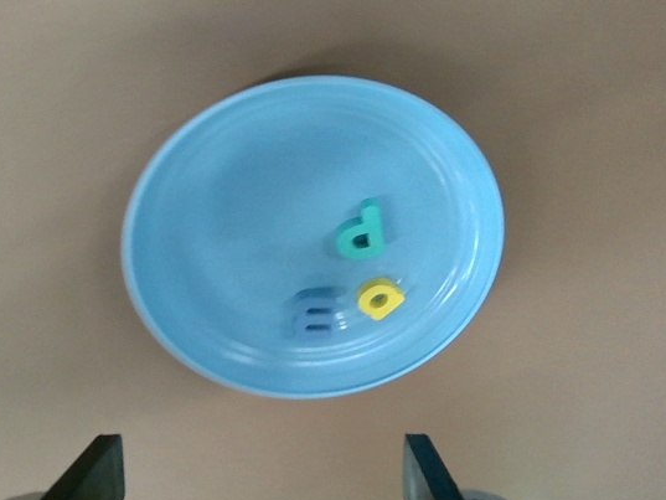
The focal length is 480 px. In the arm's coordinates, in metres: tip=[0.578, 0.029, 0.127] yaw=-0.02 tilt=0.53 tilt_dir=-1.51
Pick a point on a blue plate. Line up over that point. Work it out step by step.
Blue plate: at (311, 246)
Spot straight below the gripper: (265, 244)
Offset right in the image ≈ 0.026 m
Offset up in the image ≈ -0.003 m
Image right, in the arm's axes = (cos(yaw), sin(yaw)) = (cos(-0.02), sin(-0.02)) = (1.000, -0.020)
Image up, in the arm's axes = (-sin(yaw), cos(yaw)) = (0.020, 1.000)
Move = offset right * image right + offset up * image up = 0.026 * (1.000, -0.020) + (-0.003) * (0.020, 1.000) = (0.026, -0.004) m
New position = tip + move = (0.578, 0.029) + (0.026, -0.004) = (0.604, 0.025) m
Length of the move = sqrt(0.026^2 + (-0.004)^2) = 0.026 m
Already lined up (within 0.02 m)? 0.026 >= 0.02, so no
